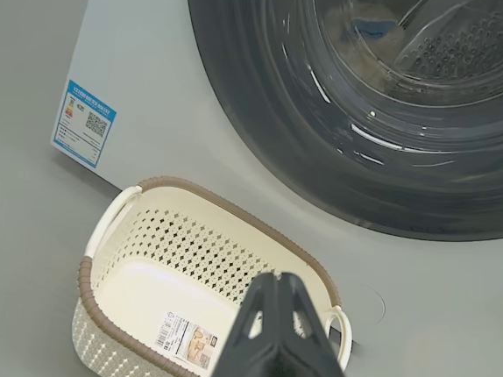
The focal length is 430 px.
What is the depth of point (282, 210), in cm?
54.6
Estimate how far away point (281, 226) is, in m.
0.563
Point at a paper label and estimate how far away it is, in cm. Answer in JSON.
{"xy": [188, 342], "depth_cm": 54.4}
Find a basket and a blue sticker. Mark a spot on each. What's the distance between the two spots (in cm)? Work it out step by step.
Basket: pixel (180, 250), depth ≈ 57.6 cm
Blue sticker: pixel (87, 117), depth ≈ 53.9 cm
Gap across the image ≈ 20.4 cm
Depth gap = 57.6 - 53.9 = 3.7 cm
Distance = √(gap across the image² + depth gap²) = √(20.4² + 3.7²) = 20.7 cm
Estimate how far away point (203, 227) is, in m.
0.554
